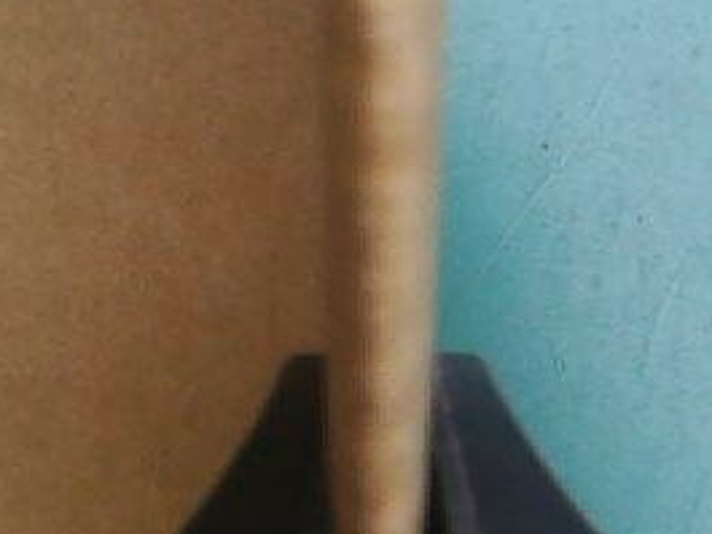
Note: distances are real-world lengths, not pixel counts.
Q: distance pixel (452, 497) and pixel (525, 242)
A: 0.261 m
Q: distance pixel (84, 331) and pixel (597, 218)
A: 0.195 m
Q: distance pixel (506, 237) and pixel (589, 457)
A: 0.060 m
